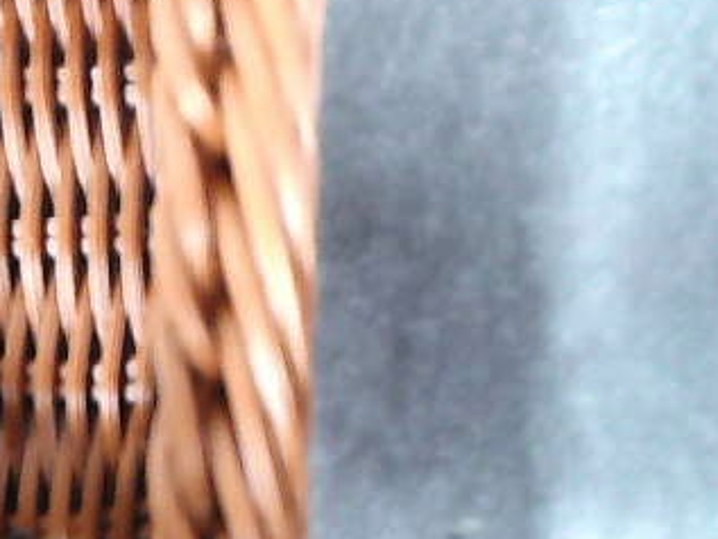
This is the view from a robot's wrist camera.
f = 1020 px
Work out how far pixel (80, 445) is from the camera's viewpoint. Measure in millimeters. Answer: 139 millimeters.
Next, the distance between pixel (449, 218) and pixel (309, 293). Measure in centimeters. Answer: 5.8 centimeters.
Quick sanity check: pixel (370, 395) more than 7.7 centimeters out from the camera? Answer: Yes.
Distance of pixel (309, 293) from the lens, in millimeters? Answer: 92 millimeters.
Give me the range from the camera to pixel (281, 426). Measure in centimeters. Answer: 9.1 centimeters.
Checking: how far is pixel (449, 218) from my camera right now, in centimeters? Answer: 14.7 centimeters.
